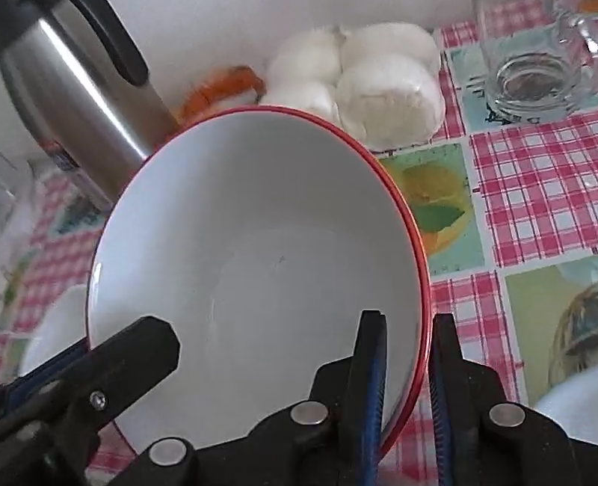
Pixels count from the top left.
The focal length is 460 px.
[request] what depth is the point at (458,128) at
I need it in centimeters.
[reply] ~34.2 cm
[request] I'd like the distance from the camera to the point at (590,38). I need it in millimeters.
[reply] ~219 mm
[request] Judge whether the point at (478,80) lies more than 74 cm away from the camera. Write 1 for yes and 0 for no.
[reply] 0
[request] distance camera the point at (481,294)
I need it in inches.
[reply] ~10.0 in
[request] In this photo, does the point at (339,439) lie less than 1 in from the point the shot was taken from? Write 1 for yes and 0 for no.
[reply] 0
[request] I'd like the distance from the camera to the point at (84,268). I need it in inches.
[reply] ~17.4 in
